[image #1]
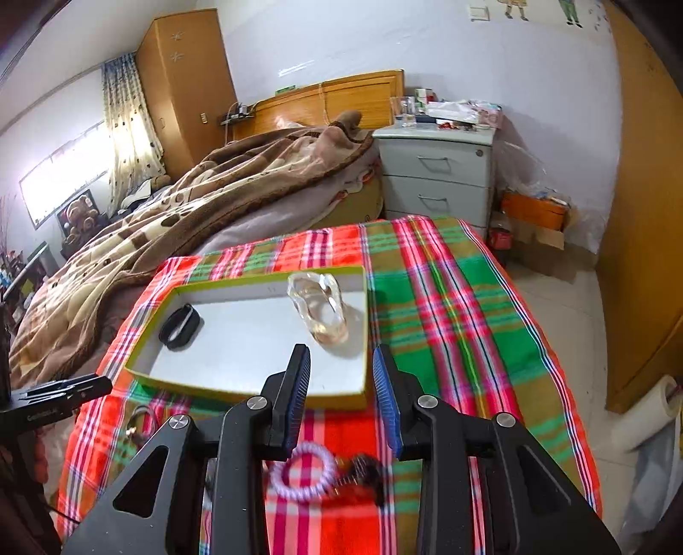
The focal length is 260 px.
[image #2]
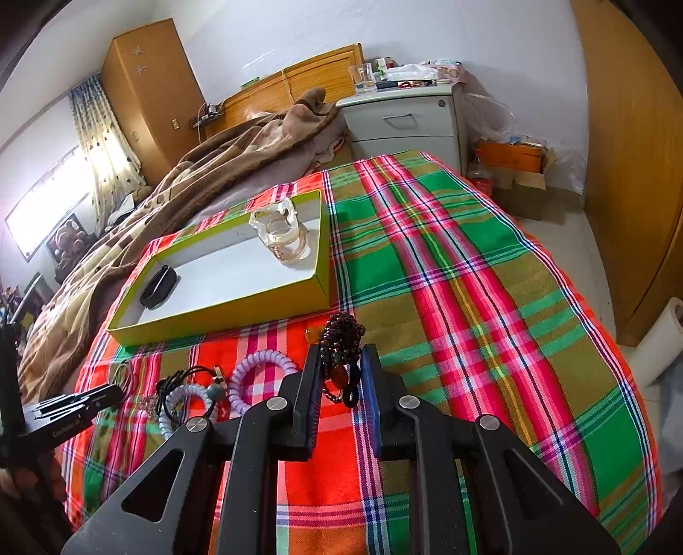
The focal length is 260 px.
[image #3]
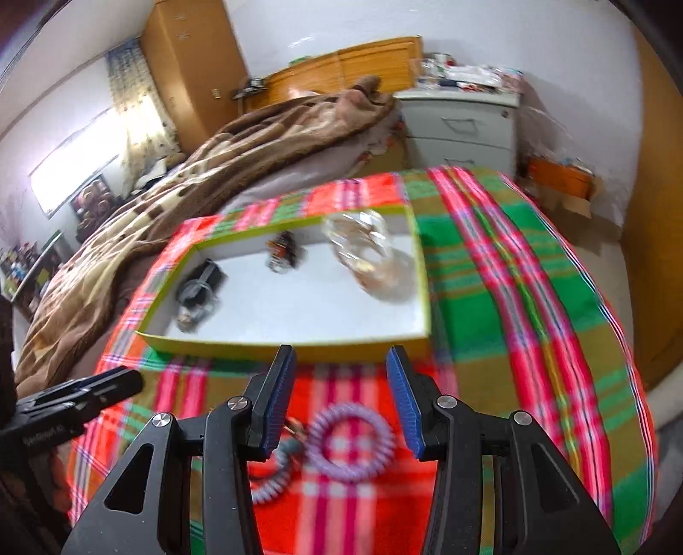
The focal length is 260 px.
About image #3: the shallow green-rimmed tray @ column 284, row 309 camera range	0.23 meters
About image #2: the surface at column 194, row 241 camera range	0.31 meters
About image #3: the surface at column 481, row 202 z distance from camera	0.27 meters
